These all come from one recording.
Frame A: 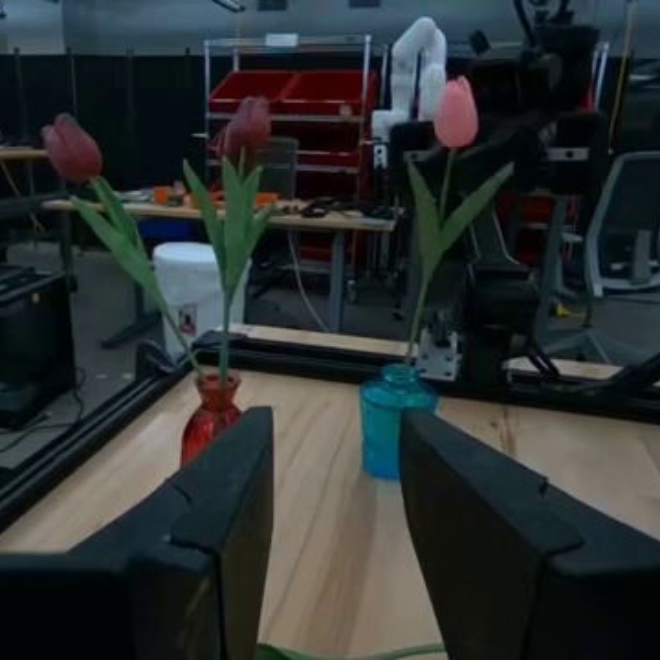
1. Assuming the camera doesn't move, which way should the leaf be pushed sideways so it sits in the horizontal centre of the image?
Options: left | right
left
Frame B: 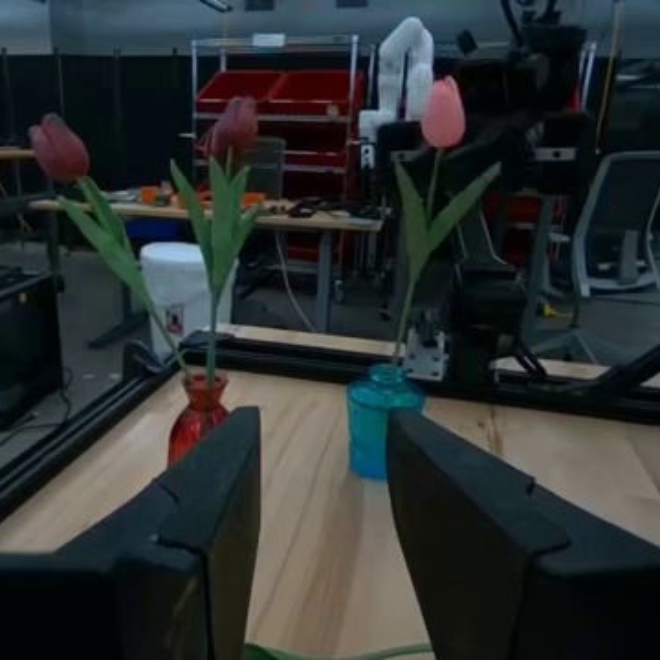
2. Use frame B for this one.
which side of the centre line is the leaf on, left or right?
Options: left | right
right
